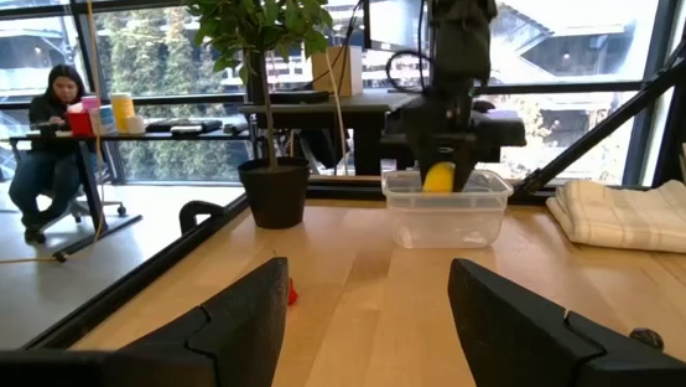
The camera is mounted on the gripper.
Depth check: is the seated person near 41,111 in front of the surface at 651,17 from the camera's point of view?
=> yes
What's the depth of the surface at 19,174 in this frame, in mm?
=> 2184 millimetres
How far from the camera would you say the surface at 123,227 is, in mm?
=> 2597 millimetres
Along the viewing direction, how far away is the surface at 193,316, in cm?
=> 7.0 centimetres
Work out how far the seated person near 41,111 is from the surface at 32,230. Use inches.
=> 28.6 inches
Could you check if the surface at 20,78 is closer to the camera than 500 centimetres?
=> yes
